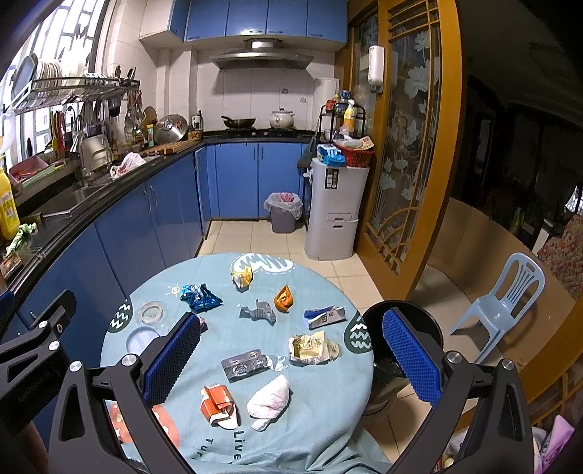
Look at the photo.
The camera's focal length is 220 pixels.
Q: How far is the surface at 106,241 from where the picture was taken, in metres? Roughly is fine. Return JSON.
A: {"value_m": 0.53}
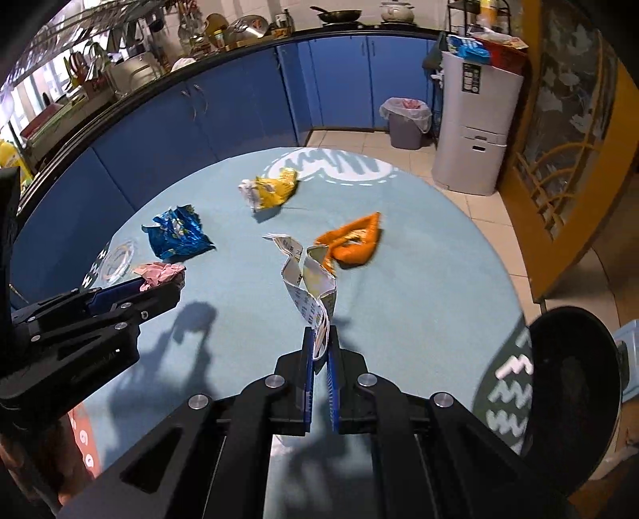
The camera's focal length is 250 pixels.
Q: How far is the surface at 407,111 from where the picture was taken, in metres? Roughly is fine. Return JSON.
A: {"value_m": 1.14}
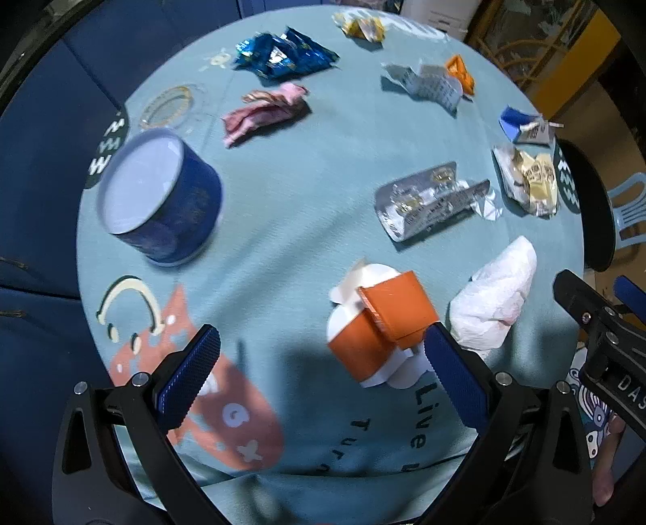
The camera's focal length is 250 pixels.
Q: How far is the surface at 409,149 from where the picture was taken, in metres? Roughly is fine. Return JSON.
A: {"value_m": 0.17}
